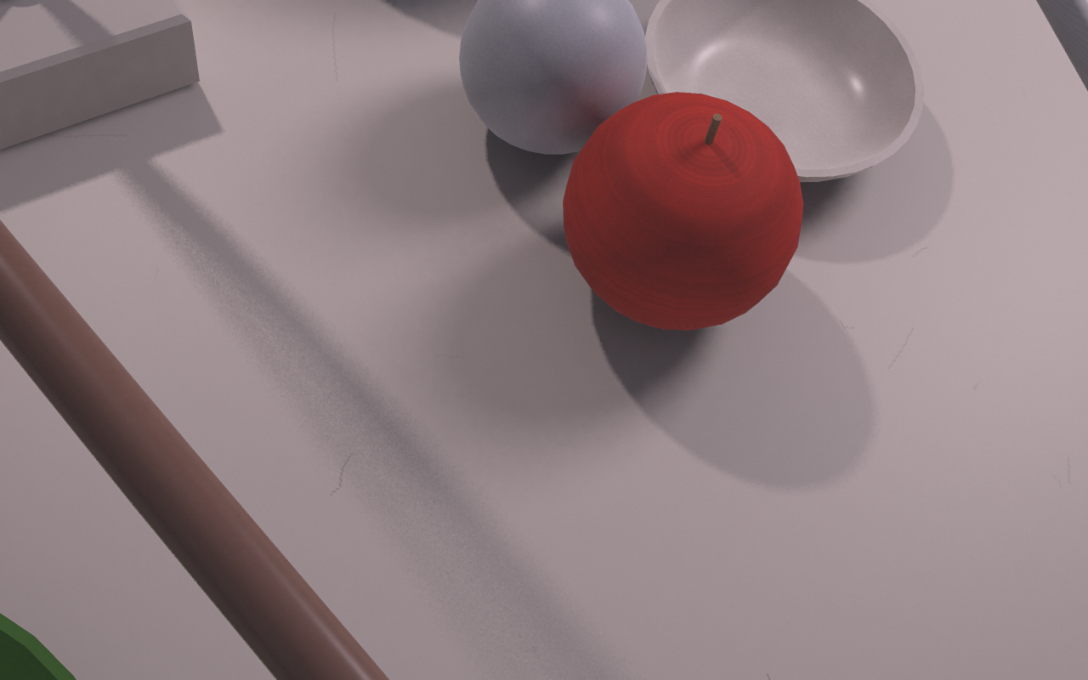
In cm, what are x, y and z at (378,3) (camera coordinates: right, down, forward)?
(-5.9, -12.0, 45.2)

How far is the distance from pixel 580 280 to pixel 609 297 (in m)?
0.033

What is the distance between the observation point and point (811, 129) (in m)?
0.443

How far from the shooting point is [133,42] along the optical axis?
391mm

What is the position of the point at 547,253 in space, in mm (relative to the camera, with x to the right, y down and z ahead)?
(1, -28, 405)

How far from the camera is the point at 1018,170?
0.452 m

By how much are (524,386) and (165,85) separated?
15.6cm

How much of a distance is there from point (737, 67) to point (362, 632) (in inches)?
9.54

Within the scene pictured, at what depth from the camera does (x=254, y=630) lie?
0.391 feet

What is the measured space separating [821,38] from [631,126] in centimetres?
13.7

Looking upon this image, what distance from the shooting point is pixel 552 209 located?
415 millimetres

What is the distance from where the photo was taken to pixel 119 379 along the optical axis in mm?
129

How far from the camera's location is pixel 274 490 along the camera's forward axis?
0.351m

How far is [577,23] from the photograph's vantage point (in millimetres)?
379

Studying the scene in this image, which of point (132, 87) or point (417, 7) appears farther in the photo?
point (417, 7)

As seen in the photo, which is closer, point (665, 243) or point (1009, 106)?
point (665, 243)
